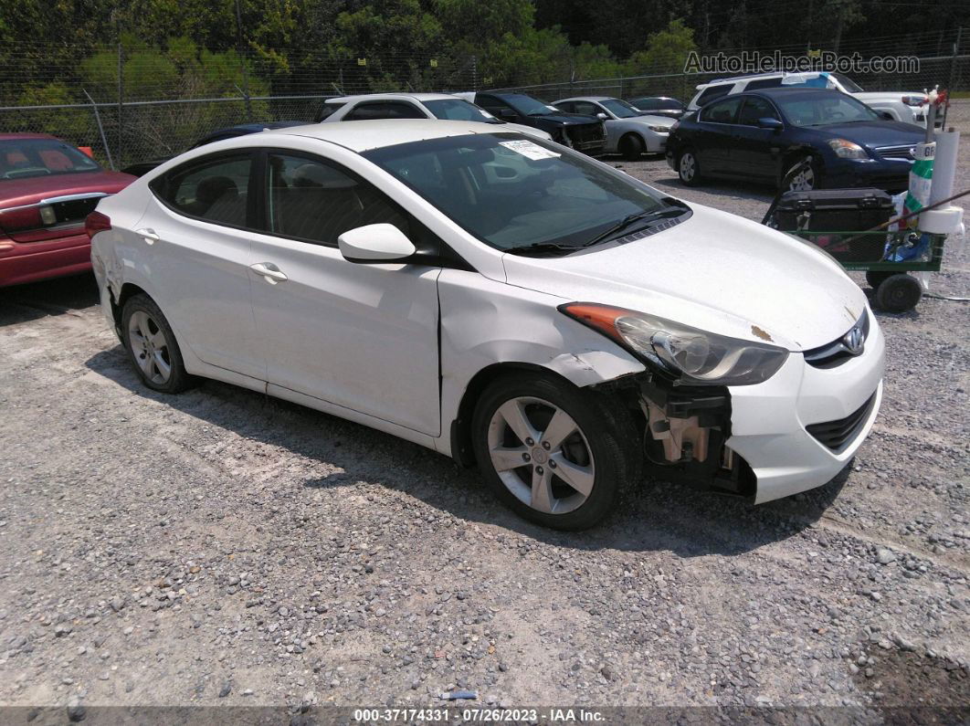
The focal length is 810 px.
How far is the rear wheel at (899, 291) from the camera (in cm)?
577.7
